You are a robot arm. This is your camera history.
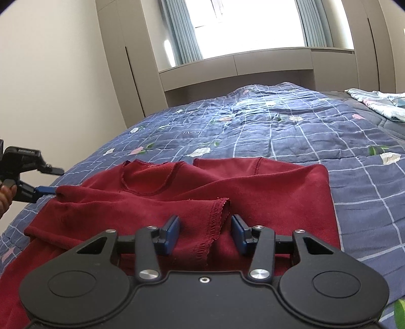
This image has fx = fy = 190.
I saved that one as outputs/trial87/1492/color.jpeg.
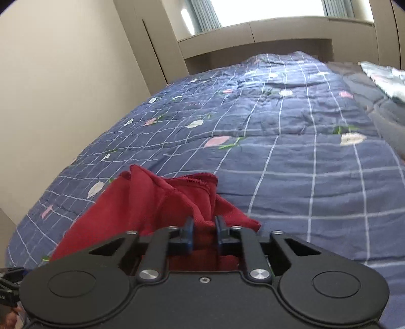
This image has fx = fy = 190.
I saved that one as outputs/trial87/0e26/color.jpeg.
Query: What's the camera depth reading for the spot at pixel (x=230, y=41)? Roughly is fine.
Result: 133cm
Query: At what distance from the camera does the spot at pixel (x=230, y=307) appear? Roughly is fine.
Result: 4cm
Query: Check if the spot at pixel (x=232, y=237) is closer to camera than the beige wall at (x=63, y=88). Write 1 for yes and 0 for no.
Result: 1
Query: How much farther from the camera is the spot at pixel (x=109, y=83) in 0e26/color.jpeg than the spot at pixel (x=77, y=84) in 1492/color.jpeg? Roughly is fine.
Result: 24cm
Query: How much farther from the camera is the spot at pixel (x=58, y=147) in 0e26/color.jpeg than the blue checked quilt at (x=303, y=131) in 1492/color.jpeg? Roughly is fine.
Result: 74cm
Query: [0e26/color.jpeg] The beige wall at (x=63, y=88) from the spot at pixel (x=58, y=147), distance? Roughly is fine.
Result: 47cm
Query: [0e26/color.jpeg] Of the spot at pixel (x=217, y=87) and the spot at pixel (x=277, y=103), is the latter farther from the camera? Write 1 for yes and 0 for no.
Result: 0
